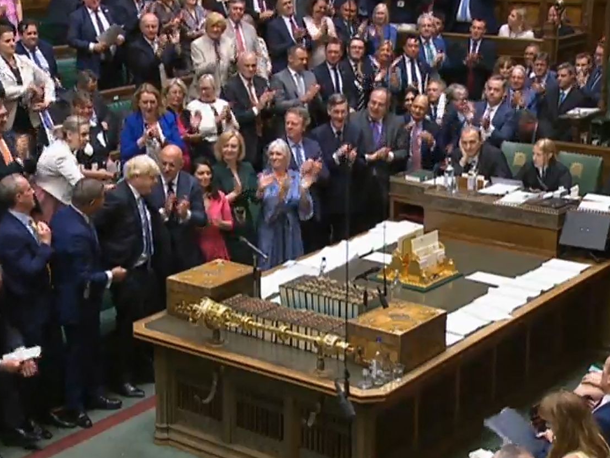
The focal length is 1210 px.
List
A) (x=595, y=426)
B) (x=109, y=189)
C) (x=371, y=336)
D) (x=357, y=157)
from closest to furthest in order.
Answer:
(x=595, y=426), (x=371, y=336), (x=109, y=189), (x=357, y=157)

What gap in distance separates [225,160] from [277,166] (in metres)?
0.29

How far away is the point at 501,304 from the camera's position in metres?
5.74

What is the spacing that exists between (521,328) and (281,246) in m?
1.62

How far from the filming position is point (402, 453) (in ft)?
16.8

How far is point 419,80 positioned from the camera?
9277mm

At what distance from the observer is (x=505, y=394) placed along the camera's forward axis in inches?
231

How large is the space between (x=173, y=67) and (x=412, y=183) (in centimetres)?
220

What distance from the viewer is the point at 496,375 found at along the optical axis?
18.9ft

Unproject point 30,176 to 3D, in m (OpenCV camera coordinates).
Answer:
(-1.46, -0.28, 6.40)

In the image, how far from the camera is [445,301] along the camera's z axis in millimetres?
5787

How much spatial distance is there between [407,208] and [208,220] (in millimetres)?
1580

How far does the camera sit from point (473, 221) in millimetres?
6836

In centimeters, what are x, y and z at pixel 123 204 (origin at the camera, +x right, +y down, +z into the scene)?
(-88, -12, 584)

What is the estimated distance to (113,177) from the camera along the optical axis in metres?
6.72

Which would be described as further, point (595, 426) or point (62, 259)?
point (62, 259)

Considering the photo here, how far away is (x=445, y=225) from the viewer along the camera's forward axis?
6.95 m

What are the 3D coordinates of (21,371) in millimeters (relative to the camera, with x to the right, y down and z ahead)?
(-1203, 605, 5101)

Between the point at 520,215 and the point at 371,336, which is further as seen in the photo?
the point at 520,215

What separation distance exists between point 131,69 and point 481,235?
2994 millimetres

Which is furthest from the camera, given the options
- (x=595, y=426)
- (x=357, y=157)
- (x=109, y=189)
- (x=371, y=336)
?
(x=357, y=157)

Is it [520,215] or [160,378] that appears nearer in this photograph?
[160,378]

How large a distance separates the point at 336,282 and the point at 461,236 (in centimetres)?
139
